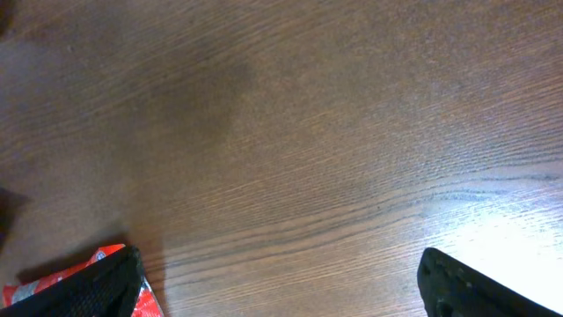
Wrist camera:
Prompt: How big is the sideways gap from the hand to the red snack packet at pixel column 14, row 293, and which way? (in metres)
Response: Left by 0.260 m.

Prompt: Please estimate how far the red snack packet at pixel column 14, row 293 lies ahead of the gripper tips along its pointing axis. (in metres)
Response: ~0.124 m.

Prompt: Given the wrist camera frame, should the end effector be moved up or down to point directly at the red snack packet at pixel column 14, row 293?
Response: Down.

